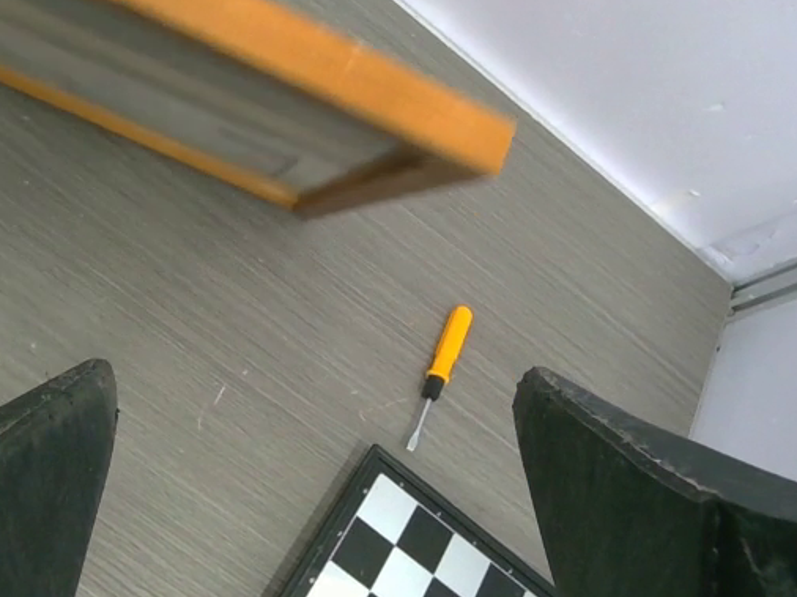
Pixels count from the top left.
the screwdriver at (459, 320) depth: 0.569 metres.
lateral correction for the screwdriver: Right.
